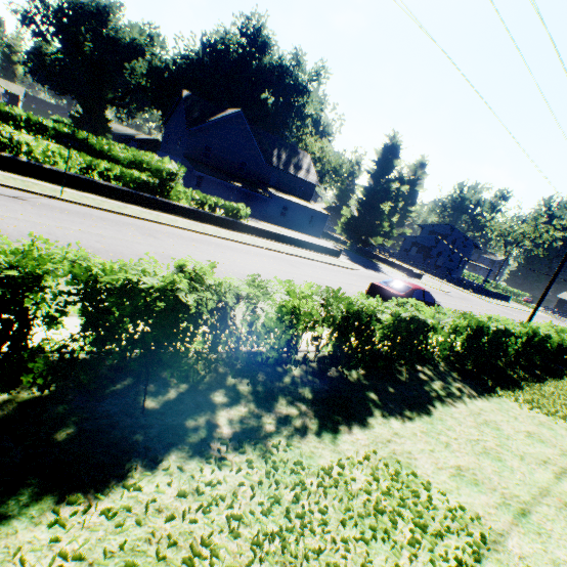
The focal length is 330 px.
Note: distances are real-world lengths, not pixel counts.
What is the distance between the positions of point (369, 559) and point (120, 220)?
14.7 m

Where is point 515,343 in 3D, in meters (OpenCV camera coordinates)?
(10.34, 2.66, 14.45)

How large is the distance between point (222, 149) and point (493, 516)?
41.9 meters

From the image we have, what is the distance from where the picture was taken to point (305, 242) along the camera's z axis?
26.8m

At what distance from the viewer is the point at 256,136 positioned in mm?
45238

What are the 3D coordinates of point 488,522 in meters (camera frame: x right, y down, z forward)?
(2.99, 3.47, 4.71)

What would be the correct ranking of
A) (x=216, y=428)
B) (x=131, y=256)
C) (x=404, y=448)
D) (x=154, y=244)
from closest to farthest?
(x=216, y=428) < (x=404, y=448) < (x=131, y=256) < (x=154, y=244)

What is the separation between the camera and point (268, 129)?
51.0 meters

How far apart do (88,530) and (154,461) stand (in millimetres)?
908

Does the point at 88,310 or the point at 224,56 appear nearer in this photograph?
the point at 88,310

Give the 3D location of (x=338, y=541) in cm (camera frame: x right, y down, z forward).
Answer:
(61, 288, 363)

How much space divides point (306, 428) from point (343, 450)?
655 millimetres

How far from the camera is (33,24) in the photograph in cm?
6139

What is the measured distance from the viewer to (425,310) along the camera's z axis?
907 cm

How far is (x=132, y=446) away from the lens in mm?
3852

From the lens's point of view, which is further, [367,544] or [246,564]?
[367,544]

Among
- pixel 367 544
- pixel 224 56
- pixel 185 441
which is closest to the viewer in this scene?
pixel 367 544

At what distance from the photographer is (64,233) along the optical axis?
10197 millimetres

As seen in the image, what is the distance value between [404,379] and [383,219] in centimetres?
3694

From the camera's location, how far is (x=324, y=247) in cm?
2818

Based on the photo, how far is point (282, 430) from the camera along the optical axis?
5072mm

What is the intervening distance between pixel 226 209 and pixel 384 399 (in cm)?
1841

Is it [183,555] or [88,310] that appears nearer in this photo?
[183,555]
